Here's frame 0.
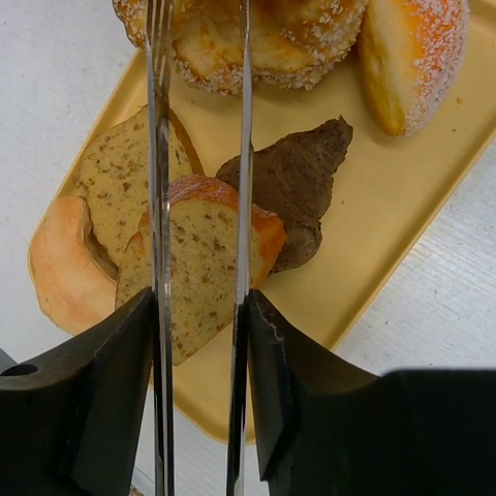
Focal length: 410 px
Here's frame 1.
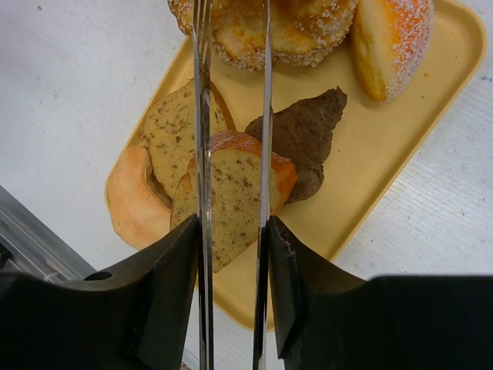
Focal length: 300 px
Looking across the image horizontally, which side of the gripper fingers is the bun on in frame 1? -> right
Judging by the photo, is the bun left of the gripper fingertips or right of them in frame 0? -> right
